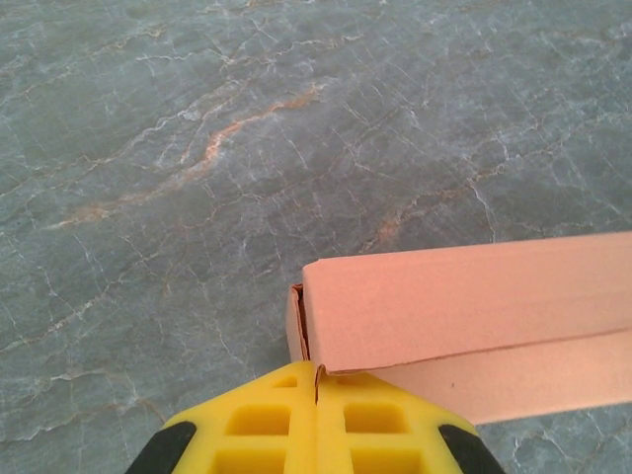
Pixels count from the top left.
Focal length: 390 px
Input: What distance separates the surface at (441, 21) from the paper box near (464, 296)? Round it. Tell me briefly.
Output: They're about 26 cm apart.
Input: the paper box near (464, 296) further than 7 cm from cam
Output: yes
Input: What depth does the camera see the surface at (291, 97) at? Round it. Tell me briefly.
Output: Roughly 25 cm from the viewpoint.
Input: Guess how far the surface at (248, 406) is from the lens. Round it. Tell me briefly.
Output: That's 7 cm.
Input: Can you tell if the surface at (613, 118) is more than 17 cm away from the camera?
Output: yes
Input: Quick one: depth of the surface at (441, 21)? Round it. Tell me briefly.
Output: 28 cm or so.
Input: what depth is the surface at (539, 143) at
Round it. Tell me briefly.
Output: 25 cm, roughly.
